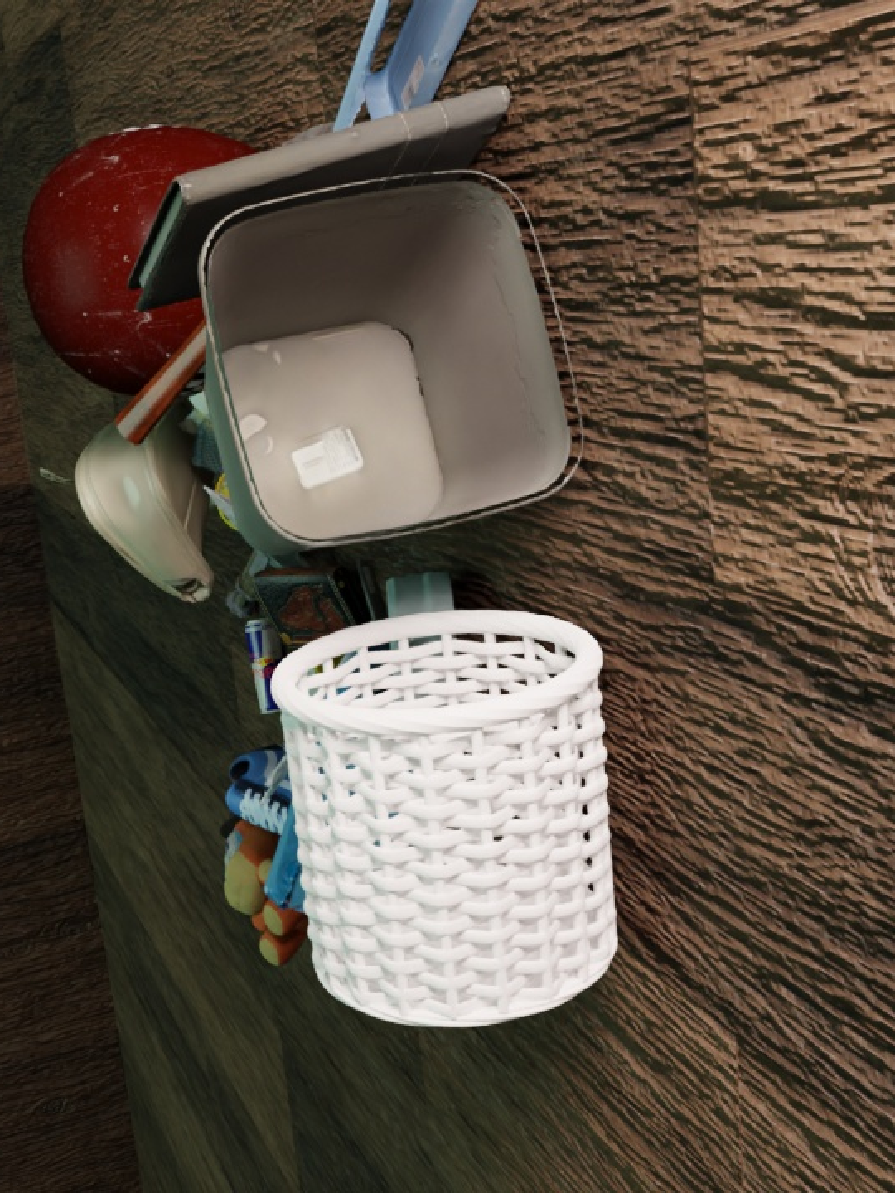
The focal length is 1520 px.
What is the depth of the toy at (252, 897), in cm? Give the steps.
Edge pixels: (235, 821), (286, 964)
Physical size parallel to the image plane ≈ 15.9 cm
Apparent size = √((286 - 235)² + (964 - 821)²) = 152 px
Distance = focal length · physical size / apparent size = 1520 · 15.9 / 152 = 159.0 cm
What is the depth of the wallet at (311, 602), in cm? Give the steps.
Edge pixels: (267, 614), (358, 579)
Physical size parallel to the image plane ≈ 8.3 cm
Apparent size = √((358 - 267)² + (614 - 579)²) = 97 px
Distance = focal length · physical size / apparent size = 1520 · 8.3 / 97 = 130.1 cm
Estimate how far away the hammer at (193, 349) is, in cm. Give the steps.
Edge pixels: (321, 126), (128, 441)
Physical size parallel to the image plane ≈ 27.2 cm
Apparent size = √((321 - 128)² + (441 - 126)²) = 369 px
Distance = focal length · physical size / apparent size = 1520 · 27.2 / 369 = 112.0 cm
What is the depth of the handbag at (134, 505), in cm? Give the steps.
Edge pixels: (163, 413), (204, 601)
Physical size parallel to the image plane ≈ 19.1 cm
Apparent size = √((204 - 163)² + (601 - 413)²) = 192 px
Distance = focal length · physical size / apparent size = 1520 · 19.1 / 192 = 151.2 cm
